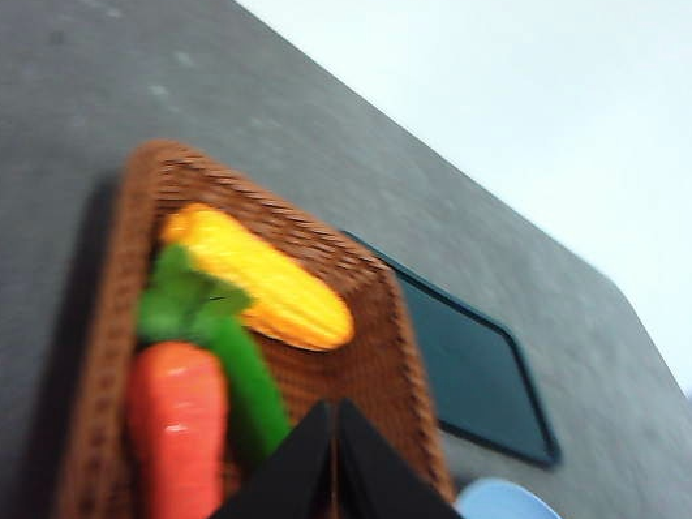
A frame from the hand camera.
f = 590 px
- Given the point at 197,9 and the point at 663,198, return the one farther from the camera.
- The point at 663,198.
- Estimate the distance that separates the point at 197,9 and the point at 230,291. Answer in centimeters.
- 45.0 cm.
- Compare the depth of the point at 230,291 and the point at 110,41. Which is farther?
- The point at 110,41.
- Any idea how far the point at 663,198 is from the point at 411,142 in centimeters?
- 50.1 cm.
- Report the depth value at the point at 617,261. Answer in centimeters.
- 114.5 cm.
- Range to the point at 465,472 in centimeters?
- 44.6 cm.
- From the point at 617,261, how far is the point at 110,41 in centimeters?
- 99.3 cm.
- Find the depth of the point at 411,142. Answer in centimeters.
- 85.2 cm.
